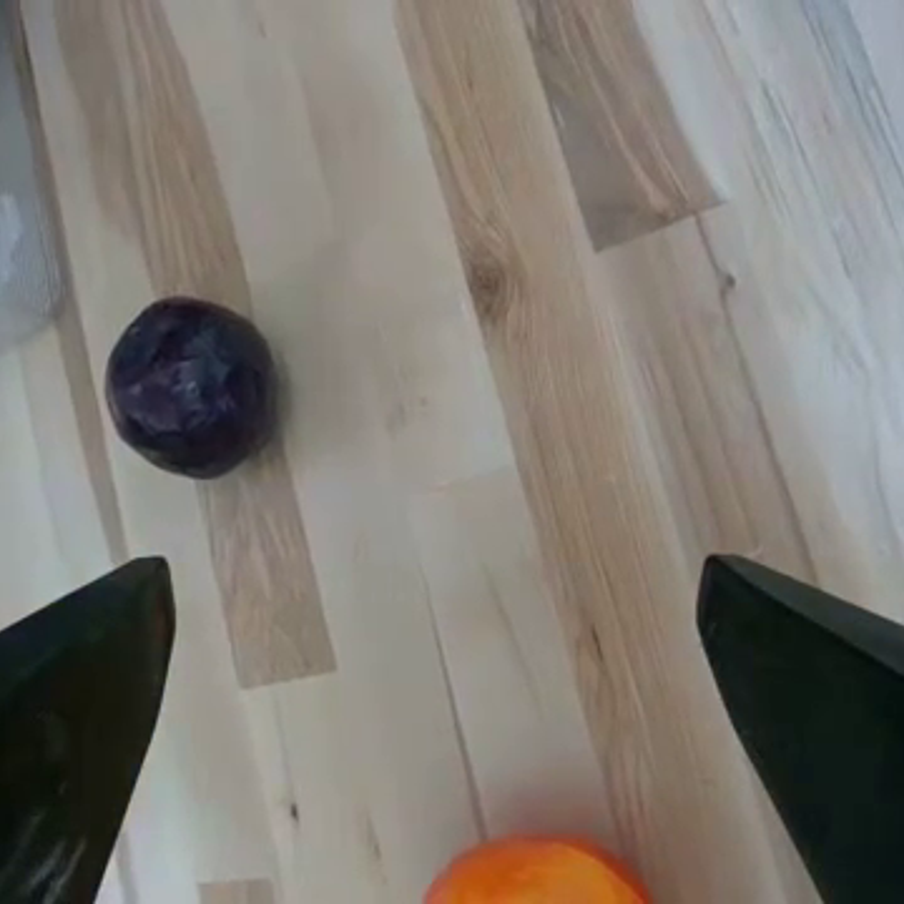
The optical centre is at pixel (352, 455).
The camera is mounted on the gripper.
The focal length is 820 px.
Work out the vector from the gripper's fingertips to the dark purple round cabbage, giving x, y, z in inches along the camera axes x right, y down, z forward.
(-2.7, -1.6, 6.7)
